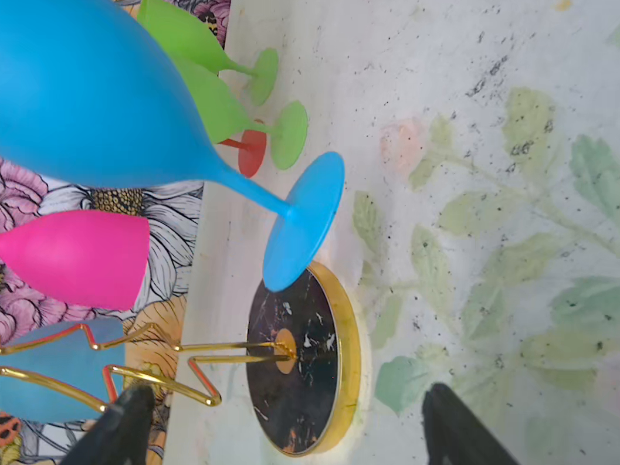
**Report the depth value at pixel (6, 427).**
561 millimeters

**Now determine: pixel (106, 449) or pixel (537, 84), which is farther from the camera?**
pixel (537, 84)

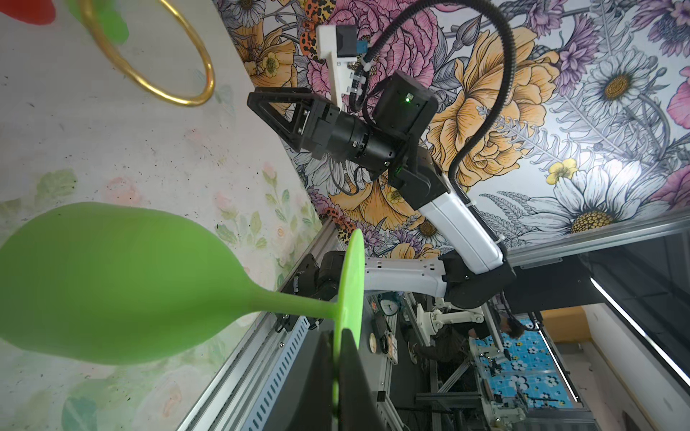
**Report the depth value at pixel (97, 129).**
335 millimeters

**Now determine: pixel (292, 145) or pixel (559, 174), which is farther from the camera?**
pixel (559, 174)

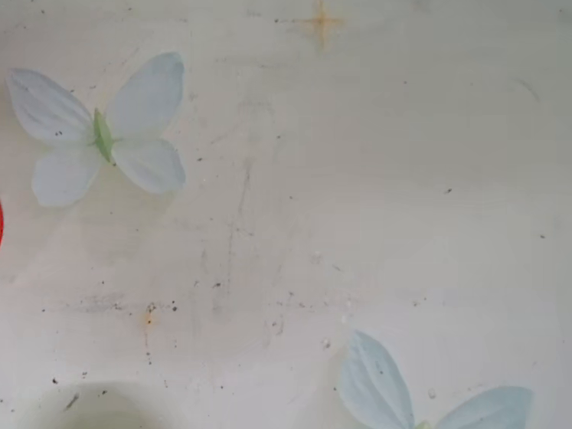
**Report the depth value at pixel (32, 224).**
275 millimeters

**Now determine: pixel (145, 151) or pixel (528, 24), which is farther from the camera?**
pixel (528, 24)

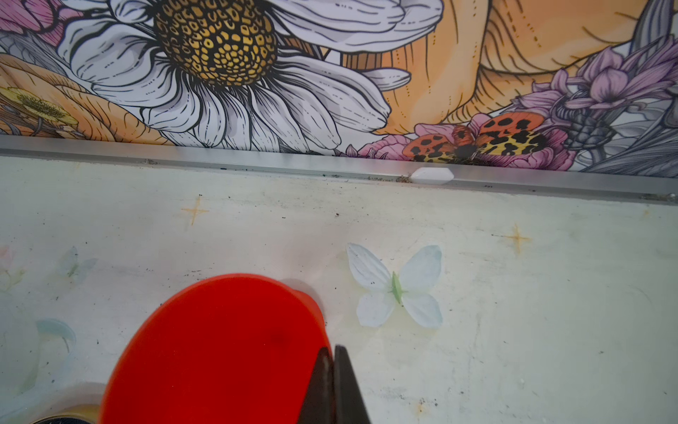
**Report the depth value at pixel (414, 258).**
264 millimeters

